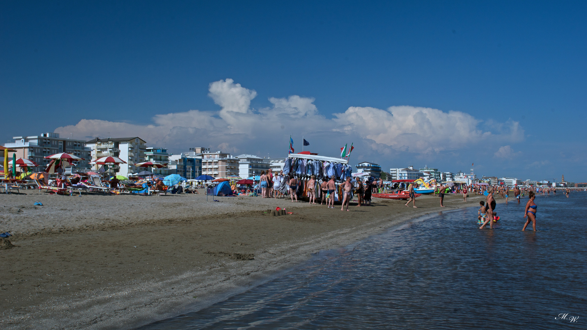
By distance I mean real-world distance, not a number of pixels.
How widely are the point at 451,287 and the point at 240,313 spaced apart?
4.05 meters

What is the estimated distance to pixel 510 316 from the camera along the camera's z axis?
5488 millimetres

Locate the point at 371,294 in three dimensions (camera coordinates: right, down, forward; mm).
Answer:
(1337, 2217, 6293)

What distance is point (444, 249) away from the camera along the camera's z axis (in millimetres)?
10570

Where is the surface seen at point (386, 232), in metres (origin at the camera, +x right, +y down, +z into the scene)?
(3.50, 2.56, 13.91)

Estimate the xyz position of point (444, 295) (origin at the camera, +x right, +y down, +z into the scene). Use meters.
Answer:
(2.62, 2.25, 6.37)

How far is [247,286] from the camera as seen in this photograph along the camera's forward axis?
6.50m

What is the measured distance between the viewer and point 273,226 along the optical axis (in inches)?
507

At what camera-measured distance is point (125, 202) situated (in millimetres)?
15938

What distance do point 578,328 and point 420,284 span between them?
2402mm

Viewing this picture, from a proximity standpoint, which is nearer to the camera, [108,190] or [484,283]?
[484,283]

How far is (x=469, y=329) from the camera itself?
4941 millimetres

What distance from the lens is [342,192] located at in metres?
24.2

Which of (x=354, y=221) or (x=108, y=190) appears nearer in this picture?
(x=354, y=221)

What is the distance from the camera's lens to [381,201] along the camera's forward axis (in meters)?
31.1

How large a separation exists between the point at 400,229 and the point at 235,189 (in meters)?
22.6

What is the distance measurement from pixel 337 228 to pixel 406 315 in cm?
869

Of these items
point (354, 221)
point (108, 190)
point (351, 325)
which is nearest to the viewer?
point (351, 325)

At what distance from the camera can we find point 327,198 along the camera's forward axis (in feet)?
72.4

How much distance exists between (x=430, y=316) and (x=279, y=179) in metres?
19.4

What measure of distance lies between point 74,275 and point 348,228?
32.8 ft

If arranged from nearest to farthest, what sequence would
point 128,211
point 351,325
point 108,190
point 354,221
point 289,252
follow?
point 351,325, point 289,252, point 128,211, point 354,221, point 108,190
